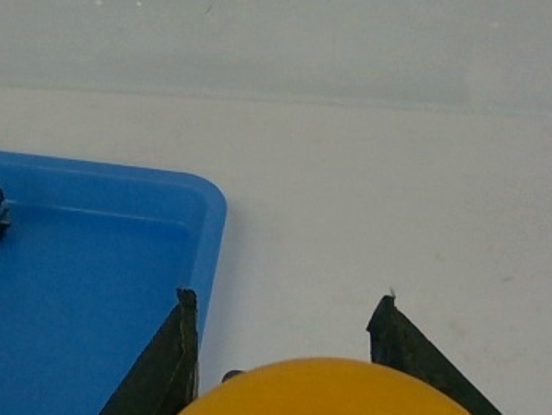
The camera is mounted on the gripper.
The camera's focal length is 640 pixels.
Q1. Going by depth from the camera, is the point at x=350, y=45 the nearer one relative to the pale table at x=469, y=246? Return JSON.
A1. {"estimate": false}

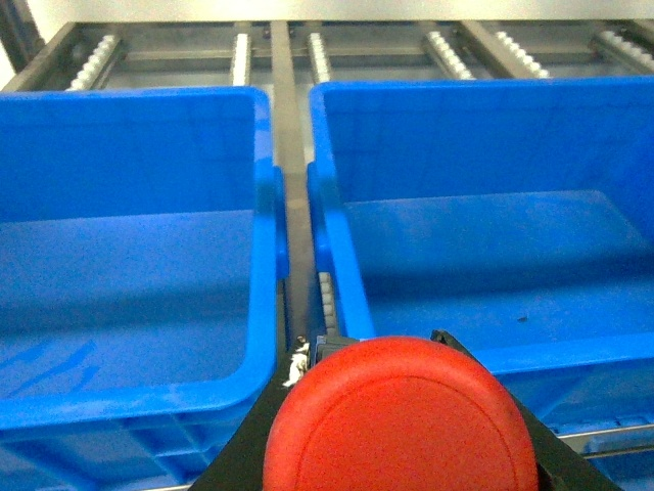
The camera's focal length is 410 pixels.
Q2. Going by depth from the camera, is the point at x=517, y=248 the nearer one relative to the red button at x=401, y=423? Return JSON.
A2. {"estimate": false}

